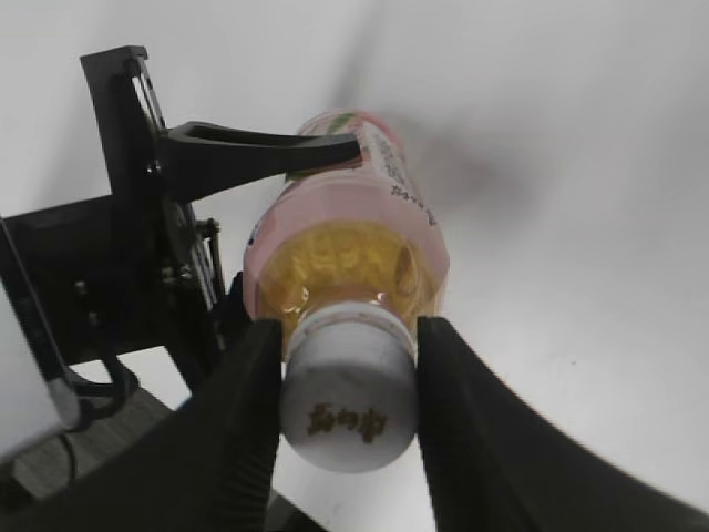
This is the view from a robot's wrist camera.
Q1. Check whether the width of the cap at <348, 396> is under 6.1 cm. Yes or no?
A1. Yes

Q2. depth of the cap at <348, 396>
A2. 10.7 cm

